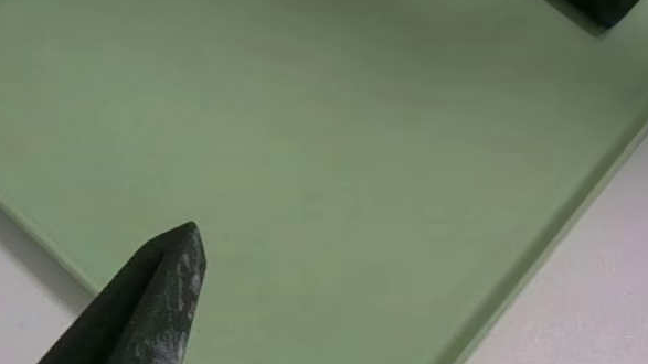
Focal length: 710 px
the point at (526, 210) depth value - 30.9 cm
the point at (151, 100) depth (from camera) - 29.9 cm
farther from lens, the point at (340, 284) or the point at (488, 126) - the point at (488, 126)
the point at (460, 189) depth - 30.7 cm
